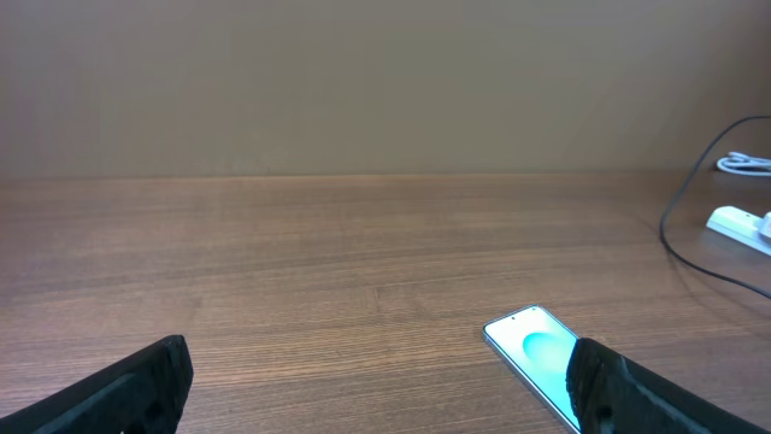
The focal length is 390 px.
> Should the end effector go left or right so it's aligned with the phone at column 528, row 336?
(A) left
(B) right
(B) right
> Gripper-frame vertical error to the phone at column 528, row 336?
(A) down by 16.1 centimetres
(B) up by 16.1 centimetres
(A) down by 16.1 centimetres
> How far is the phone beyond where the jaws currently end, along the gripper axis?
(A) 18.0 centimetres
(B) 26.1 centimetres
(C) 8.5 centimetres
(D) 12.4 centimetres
(A) 18.0 centimetres
